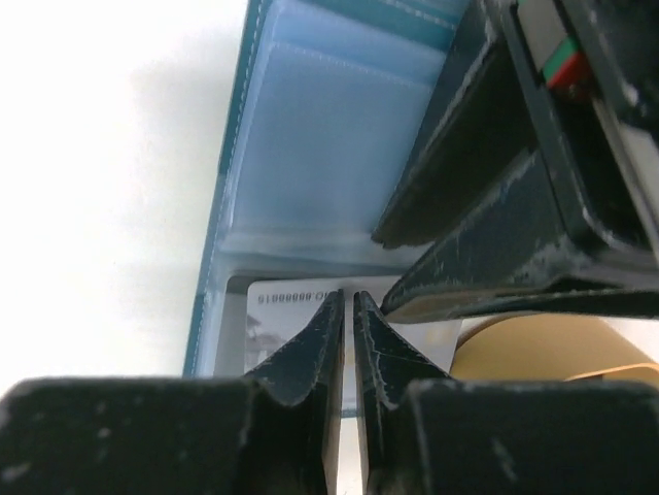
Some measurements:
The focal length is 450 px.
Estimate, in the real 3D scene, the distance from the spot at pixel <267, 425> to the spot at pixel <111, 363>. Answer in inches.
roughly 5 inches

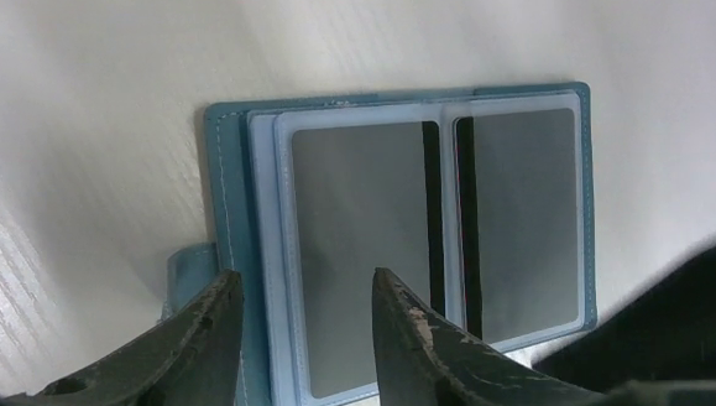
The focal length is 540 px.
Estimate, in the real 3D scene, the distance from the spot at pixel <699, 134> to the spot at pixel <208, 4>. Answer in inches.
roughly 9 inches

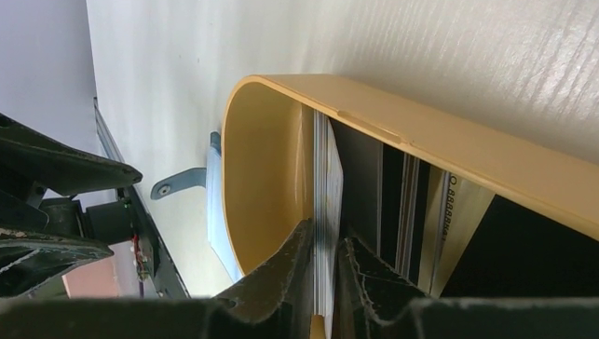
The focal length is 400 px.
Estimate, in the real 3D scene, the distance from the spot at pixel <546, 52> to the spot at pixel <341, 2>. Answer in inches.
roughly 4 inches

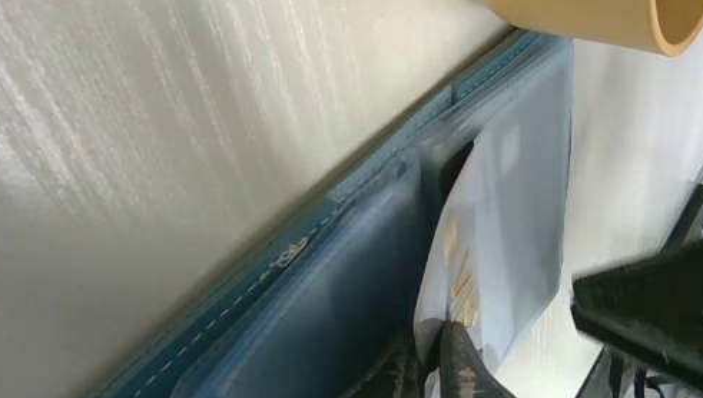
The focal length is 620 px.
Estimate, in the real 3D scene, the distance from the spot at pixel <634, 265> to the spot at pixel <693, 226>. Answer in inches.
roughly 13 inches

